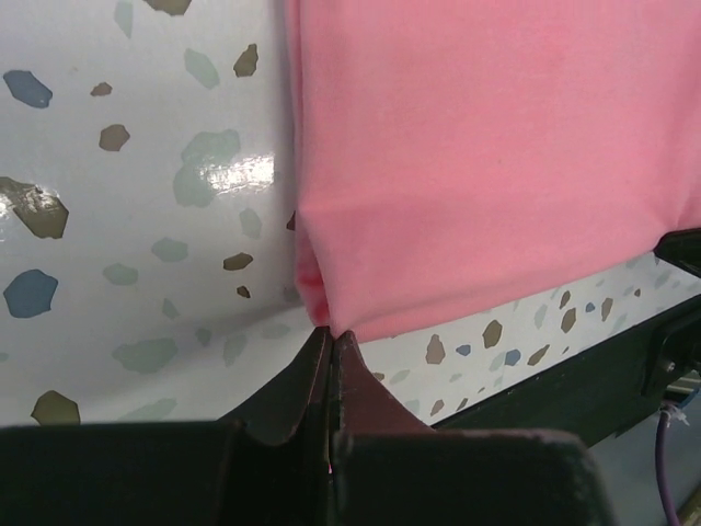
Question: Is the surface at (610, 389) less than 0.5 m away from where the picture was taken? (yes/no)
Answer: yes

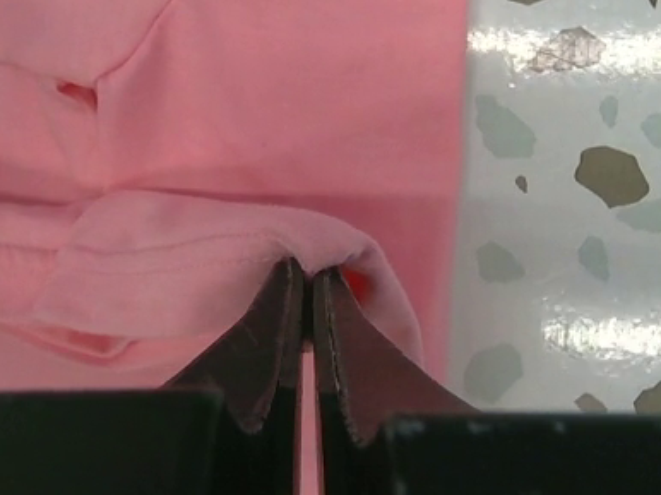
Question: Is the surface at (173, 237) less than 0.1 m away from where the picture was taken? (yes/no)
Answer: no

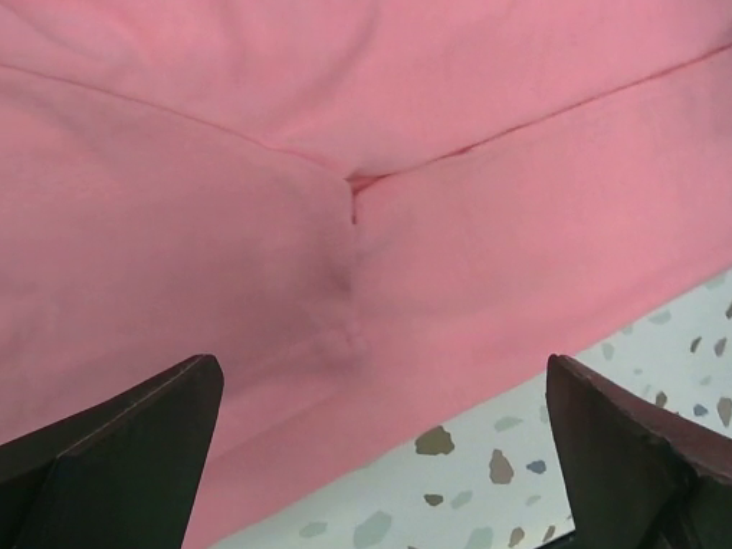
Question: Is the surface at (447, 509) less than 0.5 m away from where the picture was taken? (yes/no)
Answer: yes

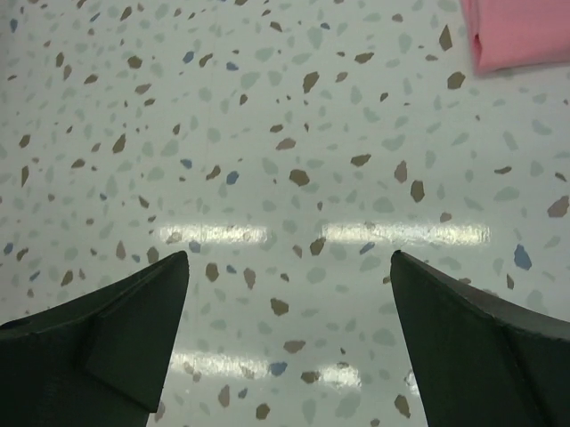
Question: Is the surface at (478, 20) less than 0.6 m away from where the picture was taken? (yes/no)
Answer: yes

